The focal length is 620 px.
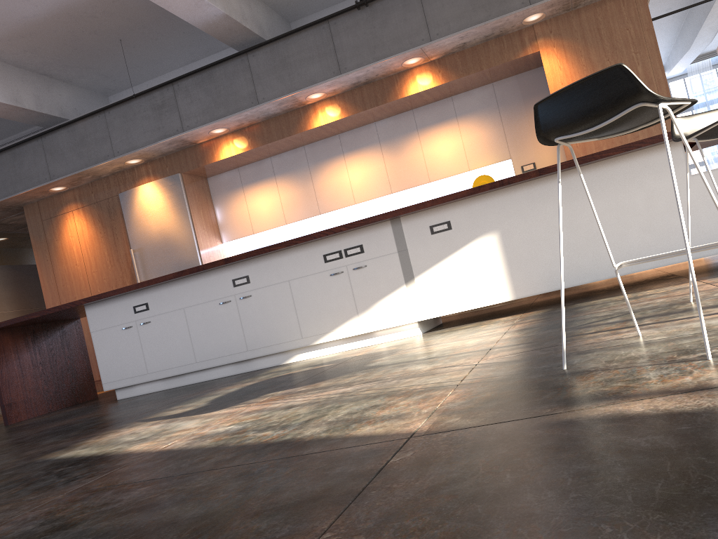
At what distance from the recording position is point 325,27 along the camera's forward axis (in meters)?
6.55

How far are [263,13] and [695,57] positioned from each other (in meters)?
9.54

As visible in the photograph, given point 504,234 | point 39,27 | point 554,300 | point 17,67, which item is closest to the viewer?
point 504,234

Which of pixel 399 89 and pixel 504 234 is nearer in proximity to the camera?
pixel 504 234

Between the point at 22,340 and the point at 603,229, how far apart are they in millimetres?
5572

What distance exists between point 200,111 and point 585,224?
4699 mm

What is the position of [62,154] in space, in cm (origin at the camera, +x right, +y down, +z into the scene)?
(-400, -159, 768)

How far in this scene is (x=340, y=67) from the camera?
6.53 m

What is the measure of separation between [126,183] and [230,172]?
132 cm

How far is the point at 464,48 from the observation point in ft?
21.7

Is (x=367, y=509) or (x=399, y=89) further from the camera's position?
(x=399, y=89)

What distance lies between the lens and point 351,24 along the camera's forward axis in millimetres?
6468

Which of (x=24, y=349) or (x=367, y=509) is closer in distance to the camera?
(x=367, y=509)

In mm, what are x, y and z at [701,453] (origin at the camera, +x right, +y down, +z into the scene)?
(488, 263, 957)

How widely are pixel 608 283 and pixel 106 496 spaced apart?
478 centimetres

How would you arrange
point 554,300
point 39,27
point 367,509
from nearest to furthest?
point 367,509 → point 554,300 → point 39,27

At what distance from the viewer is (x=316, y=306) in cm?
499

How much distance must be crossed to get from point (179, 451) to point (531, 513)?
5.07ft

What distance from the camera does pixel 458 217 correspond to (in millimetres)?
4607

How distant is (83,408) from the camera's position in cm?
564

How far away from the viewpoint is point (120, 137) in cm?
741

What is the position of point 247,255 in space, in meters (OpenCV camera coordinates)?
(-1.12, -0.22, 5.02)

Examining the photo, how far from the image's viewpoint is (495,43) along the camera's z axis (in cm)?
652
